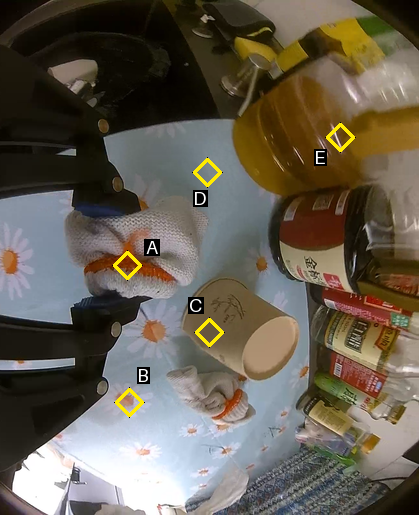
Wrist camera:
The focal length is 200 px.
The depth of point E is 8.8 centimeters.
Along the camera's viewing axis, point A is 8.8 centimeters out.
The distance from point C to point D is 14.0 centimeters.
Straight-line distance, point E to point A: 15.0 centimeters.
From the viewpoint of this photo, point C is 14.1 centimeters away.
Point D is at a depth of 17.4 centimeters.
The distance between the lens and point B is 16.8 centimeters.
